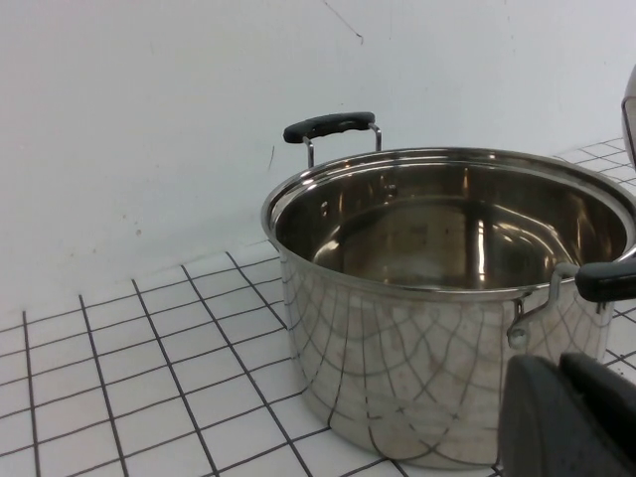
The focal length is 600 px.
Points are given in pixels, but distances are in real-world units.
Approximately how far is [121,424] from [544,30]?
2.216ft

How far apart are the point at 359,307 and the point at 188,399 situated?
0.565 ft

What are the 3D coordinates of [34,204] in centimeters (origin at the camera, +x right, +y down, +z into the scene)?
(-24.0, -3.6, 51.9)

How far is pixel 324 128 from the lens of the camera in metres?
0.50

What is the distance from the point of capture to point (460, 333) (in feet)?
1.02

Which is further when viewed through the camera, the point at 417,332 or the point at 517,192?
the point at 517,192

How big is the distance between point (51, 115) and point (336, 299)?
315 millimetres

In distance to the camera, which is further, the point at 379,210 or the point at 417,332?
the point at 379,210

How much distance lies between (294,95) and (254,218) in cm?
13.3

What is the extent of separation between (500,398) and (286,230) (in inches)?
6.81

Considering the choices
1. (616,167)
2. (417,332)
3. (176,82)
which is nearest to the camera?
(417,332)

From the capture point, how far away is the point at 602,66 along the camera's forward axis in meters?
0.85

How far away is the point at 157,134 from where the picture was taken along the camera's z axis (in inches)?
21.63

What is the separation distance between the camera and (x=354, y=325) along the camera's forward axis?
0.33 m

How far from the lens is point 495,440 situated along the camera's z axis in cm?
35.1

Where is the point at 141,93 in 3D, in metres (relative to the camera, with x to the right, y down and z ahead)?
(-0.151, -0.134, 0.529)

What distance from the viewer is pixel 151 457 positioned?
0.38m

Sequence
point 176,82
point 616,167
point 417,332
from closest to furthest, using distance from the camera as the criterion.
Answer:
point 417,332
point 176,82
point 616,167

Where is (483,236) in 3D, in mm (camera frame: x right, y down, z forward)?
(135, -9, 479)

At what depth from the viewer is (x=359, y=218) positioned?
497mm

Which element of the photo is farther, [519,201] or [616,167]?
[616,167]

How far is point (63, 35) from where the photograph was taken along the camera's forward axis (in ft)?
1.57

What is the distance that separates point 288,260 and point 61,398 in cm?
21.5
